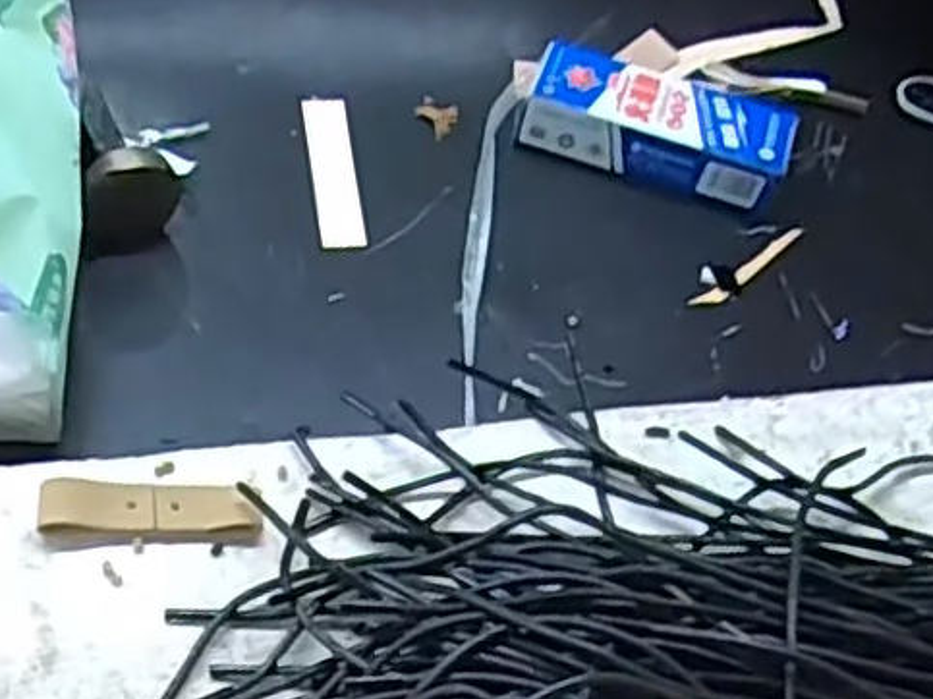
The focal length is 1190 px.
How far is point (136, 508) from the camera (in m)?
0.33
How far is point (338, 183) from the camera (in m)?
0.47
